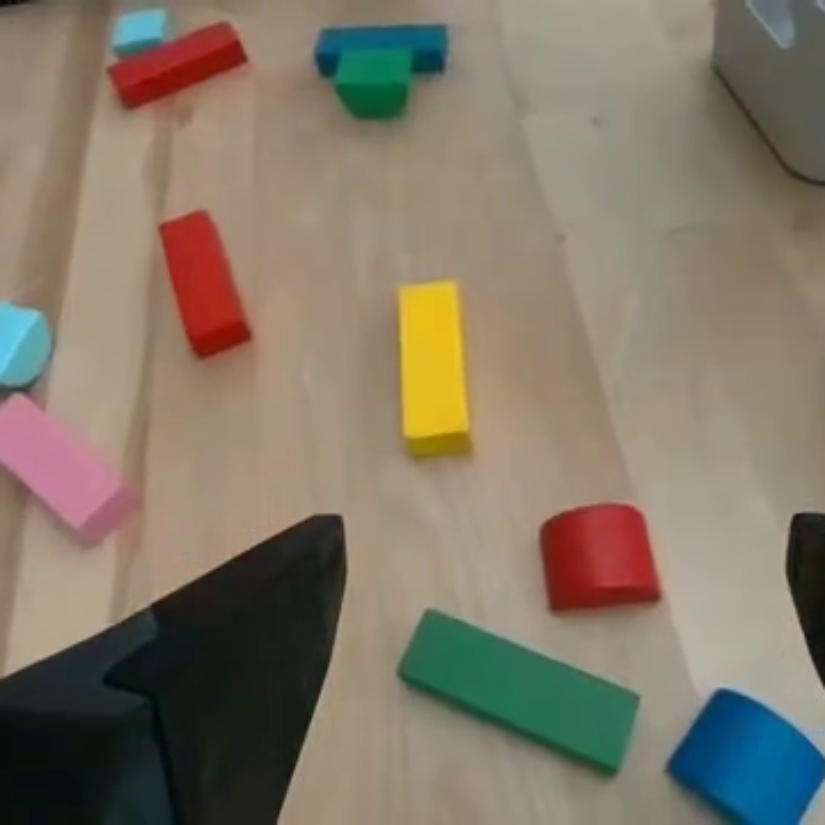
For the small blue cylinder at x=748, y=752 to end up at the red half-round block at x=601, y=558, does it shift right or left?
Answer:
left
Is the 0.02 m finger gap too small to fit the red half-round block at x=601, y=558? (Y/N)
Answer:
Y
The small blue cylinder at x=748, y=752 is fixed in place; which horizontal direction should the green bar at x=516, y=686 be shifted to reach it?
Answer:
right
Hey, can you tell me if the green bar at x=516, y=686 is narrower than 0.055 m? (Y/N)
Answer:
Y
To reach the red half-round block at x=601, y=558, which vertical direction in the picture must the small blue cylinder at x=748, y=752 travel?
Answer:
up
What vertical direction in the picture is the green bar at x=516, y=686 from the red half-round block at x=601, y=558, up or down?
Answer:
down
